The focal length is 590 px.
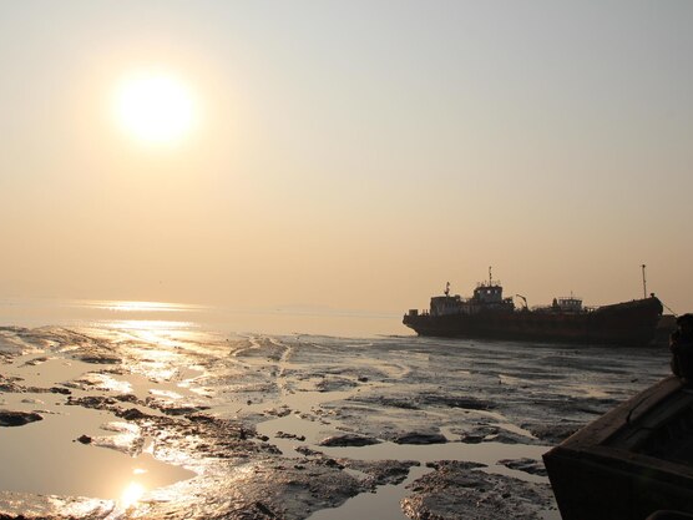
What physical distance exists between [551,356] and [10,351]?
3101 centimetres

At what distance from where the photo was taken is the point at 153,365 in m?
24.5

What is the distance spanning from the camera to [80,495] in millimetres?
7967

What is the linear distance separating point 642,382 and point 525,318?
3415 cm

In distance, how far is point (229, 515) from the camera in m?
7.28

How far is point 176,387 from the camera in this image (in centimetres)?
1868

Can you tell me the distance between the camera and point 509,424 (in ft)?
46.7

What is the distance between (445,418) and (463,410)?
150 centimetres

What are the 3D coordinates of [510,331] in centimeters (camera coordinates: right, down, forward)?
(1659, 721, 5925)

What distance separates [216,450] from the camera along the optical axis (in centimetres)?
1050

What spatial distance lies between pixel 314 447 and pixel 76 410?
20.6ft

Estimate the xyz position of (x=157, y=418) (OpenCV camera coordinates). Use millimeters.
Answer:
(-4200, 3530, 13226)

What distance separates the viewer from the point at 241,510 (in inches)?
294

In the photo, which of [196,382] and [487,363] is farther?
[487,363]

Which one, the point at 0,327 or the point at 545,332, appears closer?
the point at 0,327

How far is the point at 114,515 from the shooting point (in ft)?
23.5

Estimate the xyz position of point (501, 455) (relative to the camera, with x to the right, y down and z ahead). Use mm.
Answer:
(2939, 3708, 11088)

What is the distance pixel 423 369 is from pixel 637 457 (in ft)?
75.0

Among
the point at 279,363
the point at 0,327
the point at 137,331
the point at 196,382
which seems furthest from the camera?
the point at 137,331

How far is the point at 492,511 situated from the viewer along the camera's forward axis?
774cm

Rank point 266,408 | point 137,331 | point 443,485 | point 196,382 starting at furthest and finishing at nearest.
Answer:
point 137,331
point 196,382
point 266,408
point 443,485

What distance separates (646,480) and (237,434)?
8595mm

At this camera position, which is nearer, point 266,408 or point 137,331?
point 266,408
